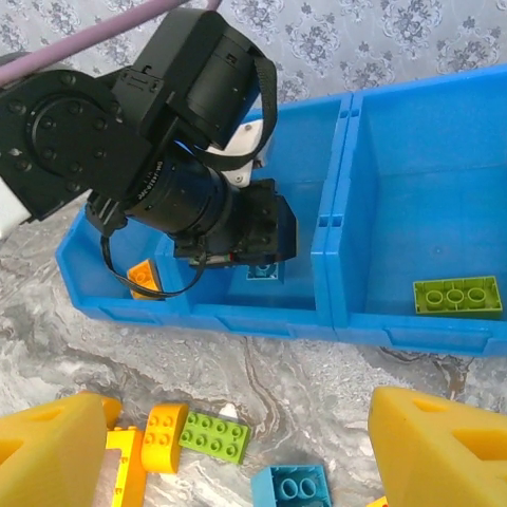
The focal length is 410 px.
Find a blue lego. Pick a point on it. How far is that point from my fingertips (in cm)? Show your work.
Where the fingertips would meet: at (236, 410), depth ≈ 9.3 cm
Blue lego: at (299, 485), depth ≈ 31.3 cm
Ahead = object depth - fingertip depth = 31.3 - 9.3 = 22.0 cm
Right of the fingertips ≈ 5.1 cm
Down from the fingertips ≈ 14.1 cm
Straight-line distance = √(ahead² + right² + down²) = √(22.0² + 5.1² + 14.1²) = 26.6 cm
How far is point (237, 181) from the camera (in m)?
0.328
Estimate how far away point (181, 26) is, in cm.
22.7
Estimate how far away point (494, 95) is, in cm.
36.8
